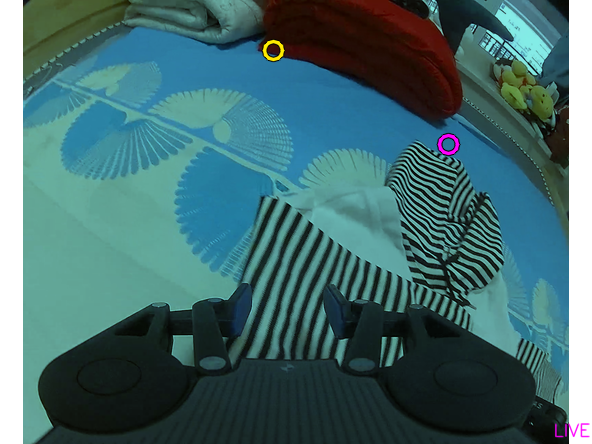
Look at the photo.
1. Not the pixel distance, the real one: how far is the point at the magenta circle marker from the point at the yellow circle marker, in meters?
0.526
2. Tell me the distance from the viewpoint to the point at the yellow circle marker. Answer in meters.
0.554
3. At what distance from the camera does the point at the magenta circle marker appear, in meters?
0.549
